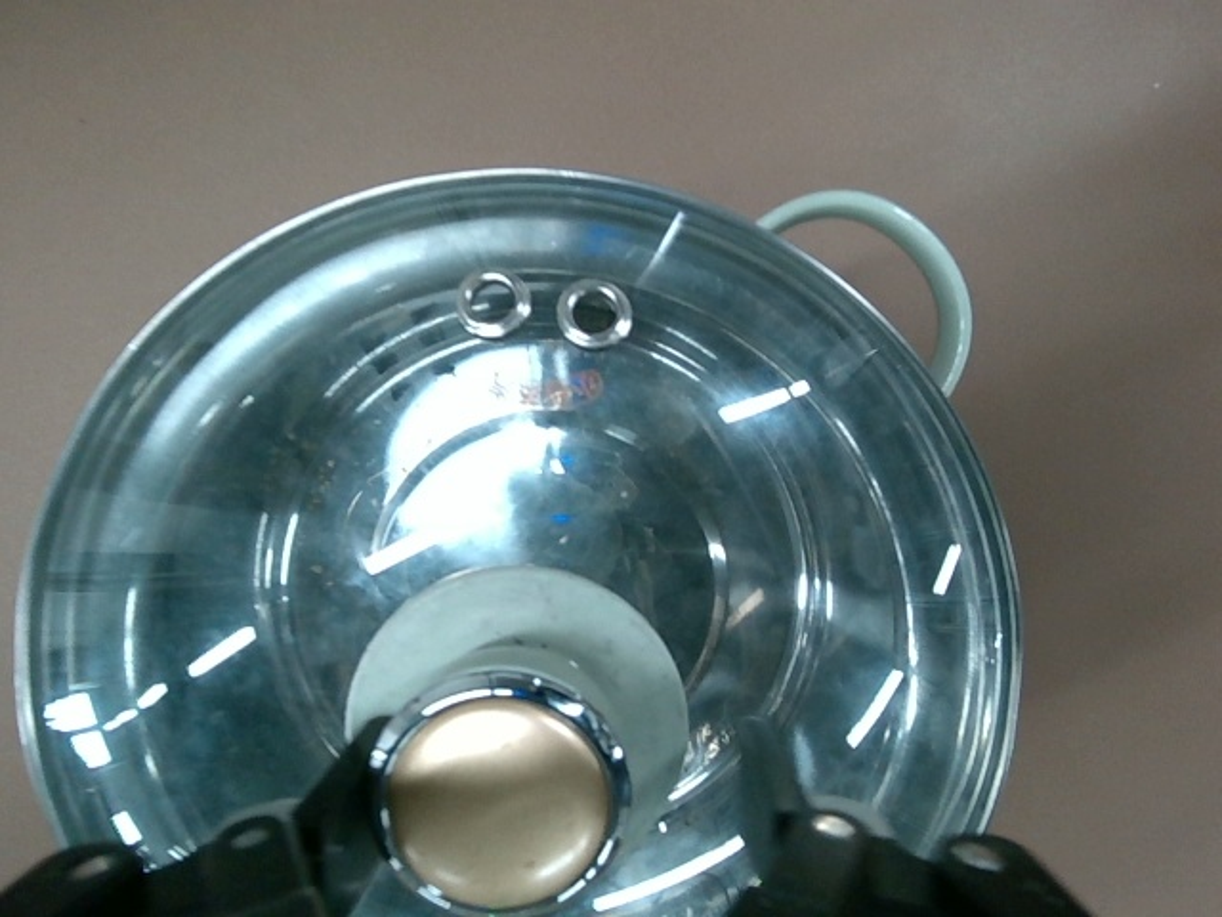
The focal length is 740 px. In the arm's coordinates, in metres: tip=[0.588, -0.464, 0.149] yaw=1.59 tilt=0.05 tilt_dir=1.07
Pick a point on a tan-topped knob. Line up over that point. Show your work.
Tan-topped knob: pixel (503, 801)
Where the gripper would land: (570, 746)
Gap right in the image ≈ -0.010 m
Gap up in the image ≈ 0.010 m (measured parallel to the ground, though from here the point appears below the landing spot)
Image right, in the arm's axes = (cos(yaw), sin(yaw)) = (cos(1.59), sin(1.59)) = (-0.019, 1.000)
Image up, in the arm's axes = (-sin(yaw), cos(yaw)) = (-1.000, -0.019)
Move = gap right × image right + gap up × image up = -0.010 × (-0.019, 1.000) + 0.010 × (-1.000, -0.019) = (-0.010, -0.010) m
Goal = tip + move = (0.588, -0.464) + (-0.010, -0.010) = (0.578, -0.474) m
Distance to move = √((-0.010)² + (-0.010)²) = 0.014 m
Lined up already (within 0.02 m)? 0.014 < 0.02, so yes
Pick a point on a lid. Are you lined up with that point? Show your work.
Lid: pixel (573, 440)
Where the gripper would land: (570, 746)
Gap right in the image ≈ 0.002 m
Gap up in the image ≈ 0.065 m
Image right, in the arm's axes = (cos(yaw), sin(yaw)) = (cos(1.59), sin(1.59)) = (-0.019, 1.000)
Image up, in the arm's axes = (-sin(yaw), cos(yaw)) = (-1.000, -0.019)
Move = gap right × image right + gap up × image up = 0.002 × (-0.019, 1.000) + 0.065 × (-1.000, -0.019) = (-0.065, 0.001) m
Goal = tip + move = (0.588, -0.464) + (-0.065, 0.001) = (0.523, -0.463) m
Distance to move = √((-0.065)² + 0.001²) = 0.065 m
Lined up (within 0.02 m)? 0.065 ≥ 0.02, so no
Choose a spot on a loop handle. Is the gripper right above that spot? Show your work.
Loop handle: pixel (919, 253)
Where the gripper would land: (570, 746)
Gap right in the image ≈ 0.108 m
Gap up in the image ≈ 0.117 m
Image right, in the arm's axes = (cos(yaw), sin(yaw)) = (cos(1.59), sin(1.59)) = (-0.019, 1.000)
Image up, in the arm's axes = (-sin(yaw), cos(yaw)) = (-1.000, -0.019)
Move = gap right × image right + gap up × image up = 0.108 × (-0.019, 1.000) + 0.117 × (-1.000, -0.019) = (-0.119, 0.106) m
Goal = tip + move = (0.588, -0.464) + (-0.119, 0.106) = (0.469, -0.358) m
Distance to move = √((-0.119)² + 0.106²) = 0.159 m
Lined up (within 0.02 m)? 0.159 ≥ 0.02, so no
